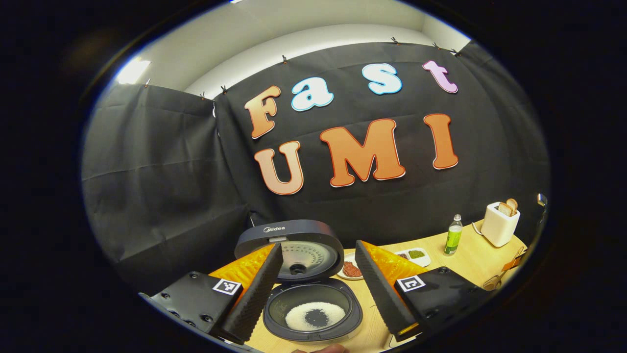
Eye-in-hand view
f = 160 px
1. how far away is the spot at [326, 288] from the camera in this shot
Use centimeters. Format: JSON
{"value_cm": 29.7}
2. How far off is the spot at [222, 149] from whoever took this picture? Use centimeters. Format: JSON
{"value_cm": 102.0}
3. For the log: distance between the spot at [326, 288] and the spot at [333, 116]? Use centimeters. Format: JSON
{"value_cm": 77.8}
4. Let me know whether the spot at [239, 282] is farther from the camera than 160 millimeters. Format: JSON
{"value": false}
